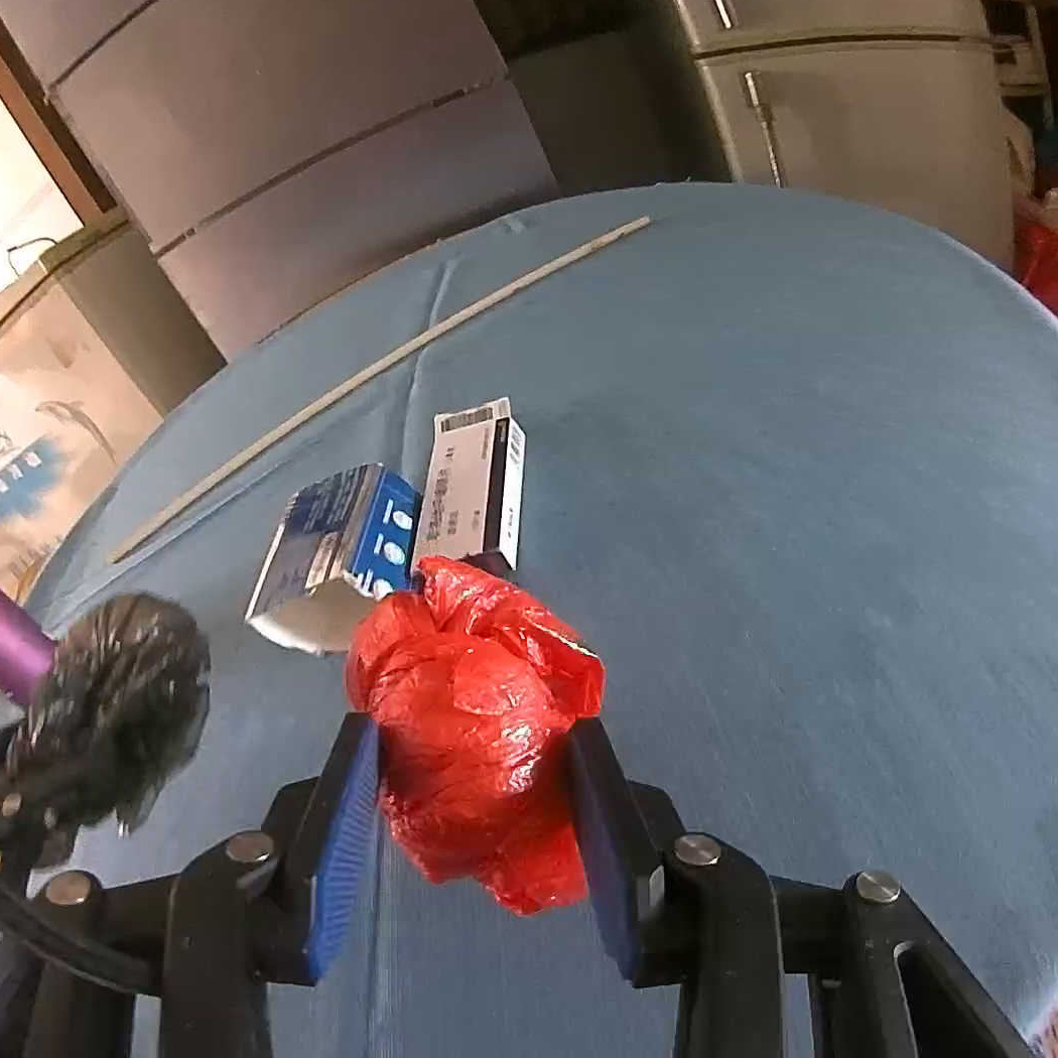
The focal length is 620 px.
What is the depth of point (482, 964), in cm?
16.5
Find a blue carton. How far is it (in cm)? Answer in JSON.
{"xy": [340, 550], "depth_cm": 26.6}
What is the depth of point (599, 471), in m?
0.292
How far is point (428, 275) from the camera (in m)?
0.600
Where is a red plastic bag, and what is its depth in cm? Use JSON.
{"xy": [474, 682], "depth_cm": 11.9}
